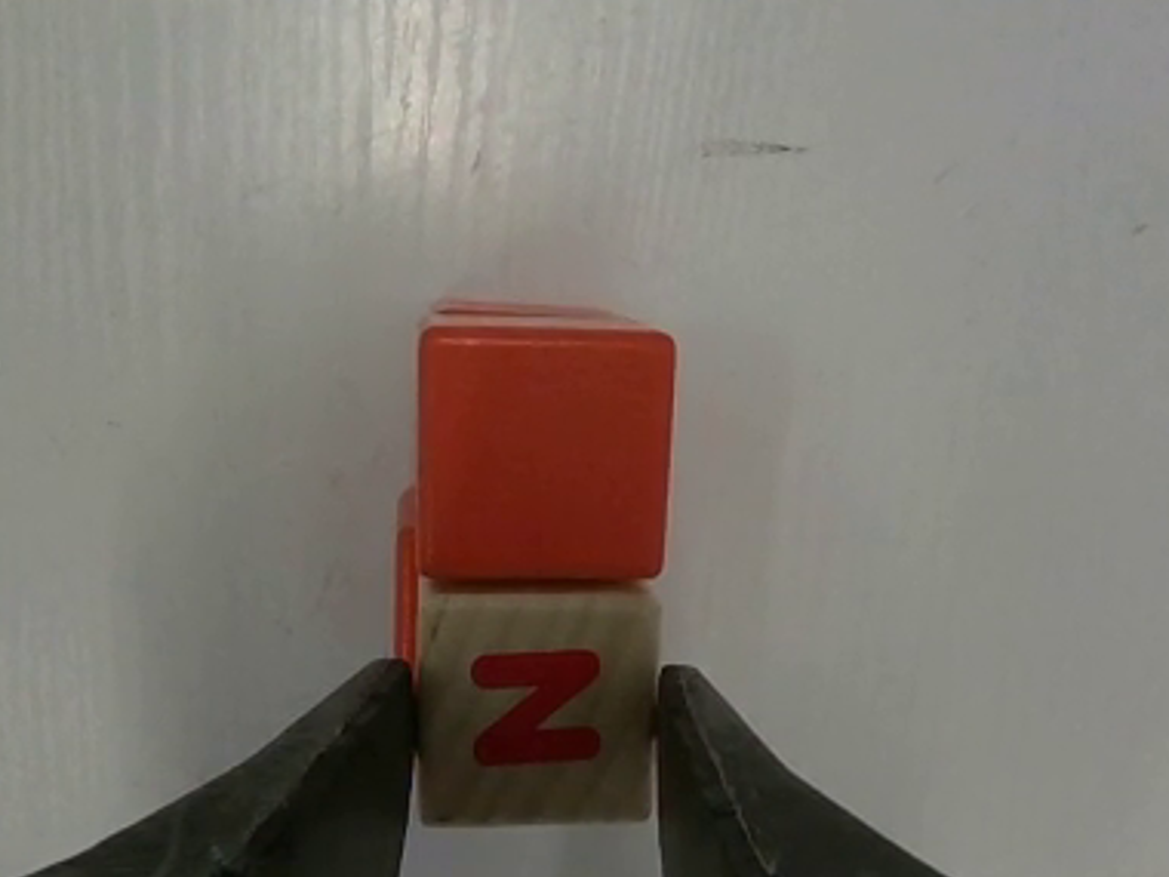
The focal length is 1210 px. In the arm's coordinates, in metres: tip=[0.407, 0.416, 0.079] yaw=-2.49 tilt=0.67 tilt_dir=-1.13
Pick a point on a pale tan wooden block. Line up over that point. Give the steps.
Pale tan wooden block: pixel (539, 675)
Going straight down, the gripper lands at: (530, 691)
Offset right in the image: about 0.001 m
Offset up in the image: about 0.004 m
Image right, in the arm's axes = (cos(yaw), sin(yaw)) = (cos(-2.49), sin(-2.49)) = (-0.795, -0.606)
Image up, in the arm's axes = (-sin(yaw), cos(yaw)) = (0.606, -0.795)
Move = offset right * image right + offset up * image up = 0.001 * (-0.795, -0.606) + 0.004 * (0.606, -0.795) = (0.002, -0.004) m
New position = tip + move = (0.407, 0.416) + (0.002, -0.004) = (0.409, 0.412) m
Length of the move = sqrt(0.002^2 + (-0.004)^2) = 0.004 m
Lined up to begin with (within 0.02 m)? 0.004 < 0.02, so yes
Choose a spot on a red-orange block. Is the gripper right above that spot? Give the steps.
Red-orange block: pixel (546, 404)
Going straight down, the gripper lands at: (530, 691)
Offset right in the image: about 0.002 m
Offset up in the image: about 0.036 m
Image right, in the arm's axes = (cos(yaw), sin(yaw)) = (cos(-2.49), sin(-2.49)) = (-0.795, -0.606)
Image up, in the arm's axes = (-sin(yaw), cos(yaw)) = (0.606, -0.795)
Move = offset right * image right + offset up * image up = 0.002 * (-0.795, -0.606) + 0.036 * (0.606, -0.795) = (0.020, -0.030) m
New position = tip + move = (0.407, 0.416) + (0.020, -0.030) = (0.427, 0.386) m
Length of the move = sqrt(0.020^2 + (-0.030)^2) = 0.036 m
Lined up (within 0.02 m)? 0.036 >= 0.02, so no
